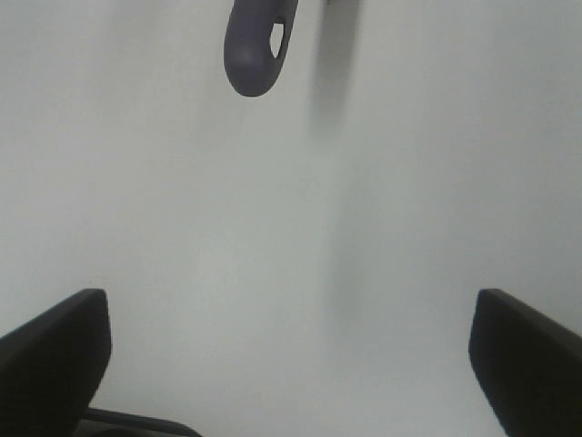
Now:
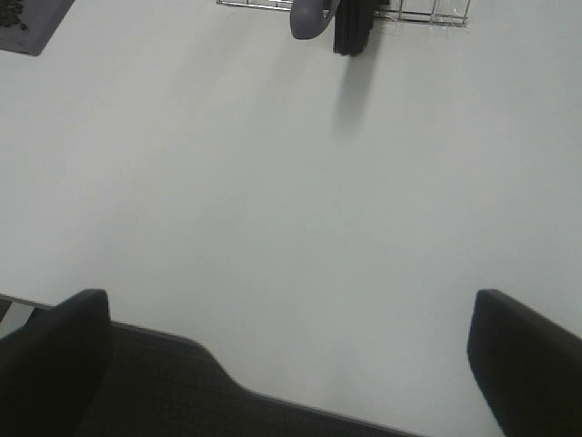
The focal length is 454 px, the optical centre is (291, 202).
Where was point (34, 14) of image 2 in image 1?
out of view
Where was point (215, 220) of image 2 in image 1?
[179, 280]
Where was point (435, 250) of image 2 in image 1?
[435, 298]
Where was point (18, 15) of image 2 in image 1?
out of view
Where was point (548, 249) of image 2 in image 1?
[566, 286]
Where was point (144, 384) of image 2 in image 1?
out of view
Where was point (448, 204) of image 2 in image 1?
[452, 233]
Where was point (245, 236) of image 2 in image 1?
[217, 298]
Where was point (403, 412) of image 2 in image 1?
out of view
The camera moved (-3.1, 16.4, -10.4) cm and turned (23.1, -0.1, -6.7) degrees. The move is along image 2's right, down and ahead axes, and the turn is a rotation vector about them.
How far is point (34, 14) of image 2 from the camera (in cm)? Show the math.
In image 1: out of view, so can't triangulate
Depth by eye ≈ 56.6 cm
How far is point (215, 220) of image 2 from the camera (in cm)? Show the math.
In image 1: (179, 280)
Lens distortion: small
Corrected for the turn = (179, 280) rotated by (-23.1, 0.1, 6.7) degrees = (140, 477)
Parallax in y = 477 - 220 = 257 px
Pixels from centre = 477 - 202 = 275 px
Depth = (focal length * move down - pixels from centre * move ahead) / parallax = (454 * 16.4 - 275 * (-10.4)) / 257 = (7445.6 - (-2860)) / 257 = 10305.6 / 257 = 40.1 cm
